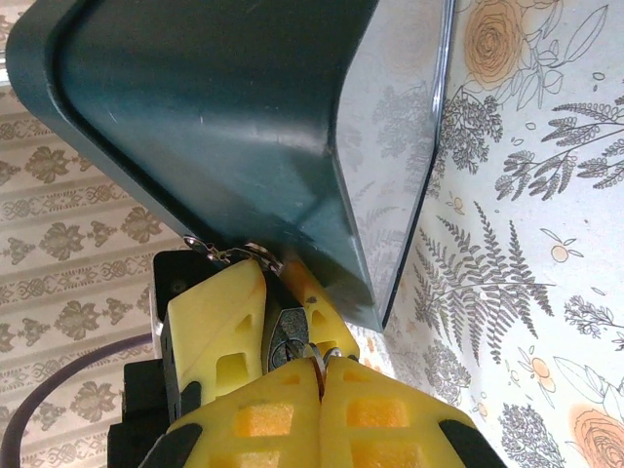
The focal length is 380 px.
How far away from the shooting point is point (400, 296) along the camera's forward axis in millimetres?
352

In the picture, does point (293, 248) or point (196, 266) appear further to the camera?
point (196, 266)

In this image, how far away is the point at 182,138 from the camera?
0.08 metres

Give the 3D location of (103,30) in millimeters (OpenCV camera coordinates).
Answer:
(-42, -40, 75)

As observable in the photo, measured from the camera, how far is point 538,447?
210 mm

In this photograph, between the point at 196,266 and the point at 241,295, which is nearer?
the point at 241,295

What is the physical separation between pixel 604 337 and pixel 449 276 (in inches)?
4.32

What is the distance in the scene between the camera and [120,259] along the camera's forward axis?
0.68 metres

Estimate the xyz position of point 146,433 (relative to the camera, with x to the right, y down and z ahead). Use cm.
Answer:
(-6.6, 7.8, 14.7)

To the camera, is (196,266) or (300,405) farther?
(196,266)

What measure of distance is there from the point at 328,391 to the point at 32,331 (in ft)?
2.49

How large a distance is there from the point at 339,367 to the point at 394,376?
1.208 feet

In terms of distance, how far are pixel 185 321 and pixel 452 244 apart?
186 millimetres

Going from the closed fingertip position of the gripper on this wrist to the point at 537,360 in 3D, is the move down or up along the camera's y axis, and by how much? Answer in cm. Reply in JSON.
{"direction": "down", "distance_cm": 3.0}

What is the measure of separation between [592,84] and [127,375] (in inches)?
8.51

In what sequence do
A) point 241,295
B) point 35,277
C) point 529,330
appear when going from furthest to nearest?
1. point 35,277
2. point 529,330
3. point 241,295

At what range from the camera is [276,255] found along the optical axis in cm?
12.7

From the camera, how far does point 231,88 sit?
0.06 m

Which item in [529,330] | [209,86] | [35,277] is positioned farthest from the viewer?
[35,277]

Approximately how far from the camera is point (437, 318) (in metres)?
0.29

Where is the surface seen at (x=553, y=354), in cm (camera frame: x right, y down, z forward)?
(11.7, 5.9, 18.4)

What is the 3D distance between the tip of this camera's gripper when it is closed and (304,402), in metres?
0.02

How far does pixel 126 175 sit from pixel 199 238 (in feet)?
0.14

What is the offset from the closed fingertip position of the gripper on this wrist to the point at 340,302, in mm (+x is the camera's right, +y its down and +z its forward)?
(9, -7, 62)

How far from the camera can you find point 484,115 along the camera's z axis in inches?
7.64

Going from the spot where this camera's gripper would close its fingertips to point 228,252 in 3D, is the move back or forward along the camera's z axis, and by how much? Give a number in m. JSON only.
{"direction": "forward", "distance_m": 0.046}

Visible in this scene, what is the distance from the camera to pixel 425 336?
0.32m
